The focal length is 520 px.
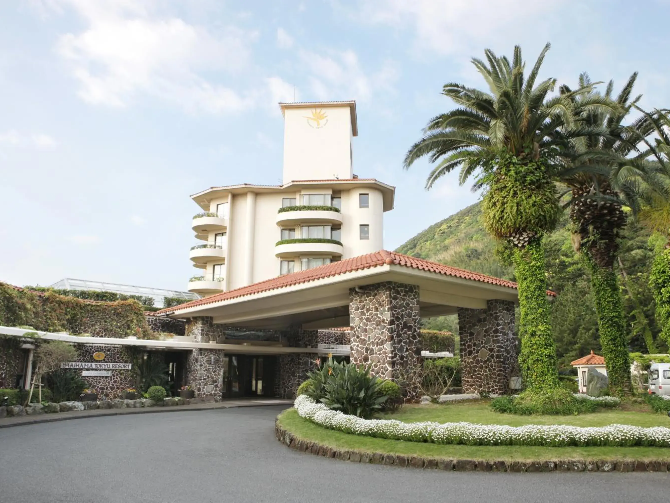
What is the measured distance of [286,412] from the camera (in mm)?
14923

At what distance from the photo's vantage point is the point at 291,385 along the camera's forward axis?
1088 inches

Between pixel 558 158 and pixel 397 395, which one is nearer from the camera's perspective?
pixel 397 395

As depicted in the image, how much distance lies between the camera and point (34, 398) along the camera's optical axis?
1800 cm

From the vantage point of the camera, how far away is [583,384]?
27858mm

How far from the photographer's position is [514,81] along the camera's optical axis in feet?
47.2

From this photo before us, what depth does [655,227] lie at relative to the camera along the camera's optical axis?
45.5 feet

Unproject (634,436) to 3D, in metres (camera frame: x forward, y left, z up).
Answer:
(8.91, -5.17, -3.19)

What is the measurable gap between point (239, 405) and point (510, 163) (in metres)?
15.3

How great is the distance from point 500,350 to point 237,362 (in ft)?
50.0

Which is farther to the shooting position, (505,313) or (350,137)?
(350,137)

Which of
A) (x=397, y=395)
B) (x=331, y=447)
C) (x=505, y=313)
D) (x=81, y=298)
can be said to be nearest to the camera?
(x=331, y=447)

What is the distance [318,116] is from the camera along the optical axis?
46625 millimetres

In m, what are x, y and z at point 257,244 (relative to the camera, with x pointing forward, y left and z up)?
(43.90, 6.53, 0.56)

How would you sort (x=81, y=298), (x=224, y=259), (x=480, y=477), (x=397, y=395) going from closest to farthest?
(x=480, y=477) < (x=397, y=395) < (x=81, y=298) < (x=224, y=259)

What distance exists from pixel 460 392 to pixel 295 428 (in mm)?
12374

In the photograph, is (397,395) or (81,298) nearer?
(397,395)

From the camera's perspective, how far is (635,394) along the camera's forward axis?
15787mm

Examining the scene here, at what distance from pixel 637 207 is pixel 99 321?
22455 mm

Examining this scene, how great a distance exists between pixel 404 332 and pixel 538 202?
208 inches

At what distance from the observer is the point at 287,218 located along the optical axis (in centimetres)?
4135

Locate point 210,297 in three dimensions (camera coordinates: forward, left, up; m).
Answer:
(22.45, 5.31, -1.95)

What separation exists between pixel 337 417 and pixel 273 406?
1214 cm
